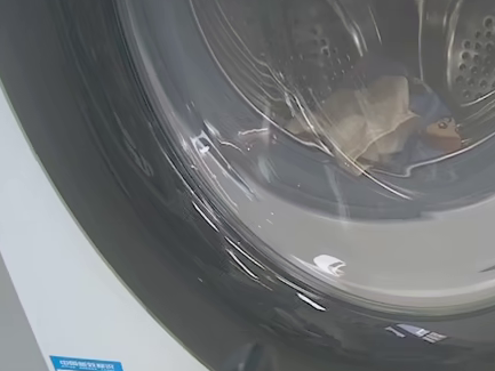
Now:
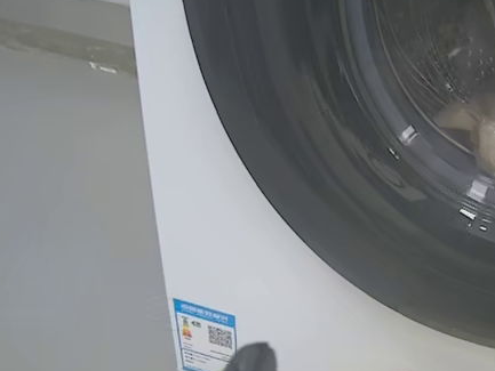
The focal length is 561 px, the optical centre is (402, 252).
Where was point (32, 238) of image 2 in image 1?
out of view
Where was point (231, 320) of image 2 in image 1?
[117, 367]
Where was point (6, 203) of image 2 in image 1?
out of view
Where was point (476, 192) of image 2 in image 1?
[338, 190]
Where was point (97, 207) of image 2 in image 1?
out of view
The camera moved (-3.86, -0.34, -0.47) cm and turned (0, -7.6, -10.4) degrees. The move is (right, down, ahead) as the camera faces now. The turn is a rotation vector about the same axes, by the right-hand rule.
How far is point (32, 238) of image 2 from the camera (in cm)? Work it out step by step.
Match in image 1: out of view, so can't triangulate
Depth by eye ~ 75.6 cm
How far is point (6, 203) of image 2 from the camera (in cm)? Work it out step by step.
Match in image 1: out of view, so can't triangulate
Depth by eye ~ 80.2 cm
